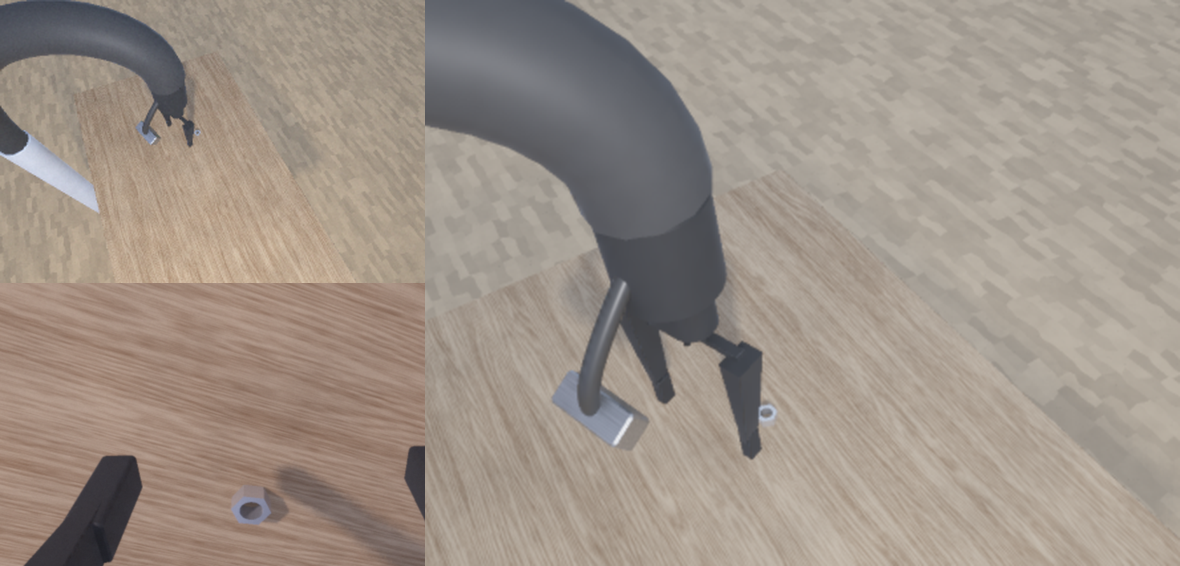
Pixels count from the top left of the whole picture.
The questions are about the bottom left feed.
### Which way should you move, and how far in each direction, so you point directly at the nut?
0.010 m left and 0.060 m down

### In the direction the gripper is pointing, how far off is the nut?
about 0.049 m

